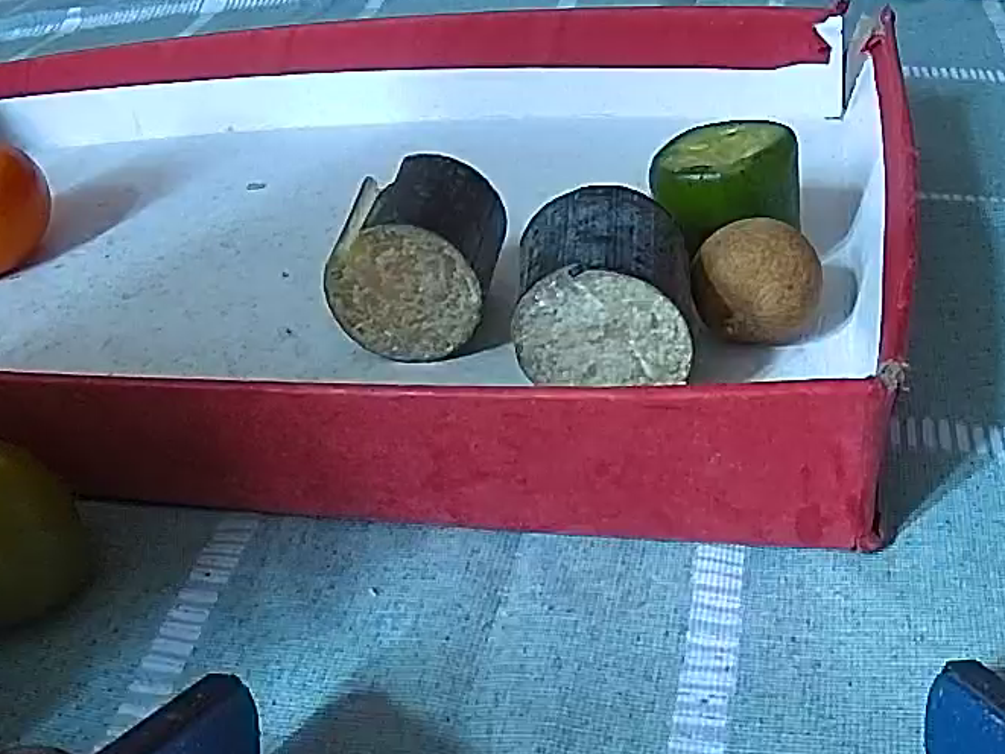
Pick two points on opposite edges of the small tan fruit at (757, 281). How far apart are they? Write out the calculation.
True size ≈ 2.6 cm
Endpoints: (757, 218), (757, 344)
Size in the image = 344 - 218 = 126 px
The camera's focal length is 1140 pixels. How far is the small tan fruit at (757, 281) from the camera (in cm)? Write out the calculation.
Depth = focal length × true size / size in the image = 1140 × 2.6 / 126 = 23.5 cm
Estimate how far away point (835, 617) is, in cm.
17.7
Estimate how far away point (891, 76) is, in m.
0.271
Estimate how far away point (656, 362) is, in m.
0.210
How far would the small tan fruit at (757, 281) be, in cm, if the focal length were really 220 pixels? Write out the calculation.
Depth = focal length × true size / size in the image = 220 × 2.6 / 126 = 4.5 cm
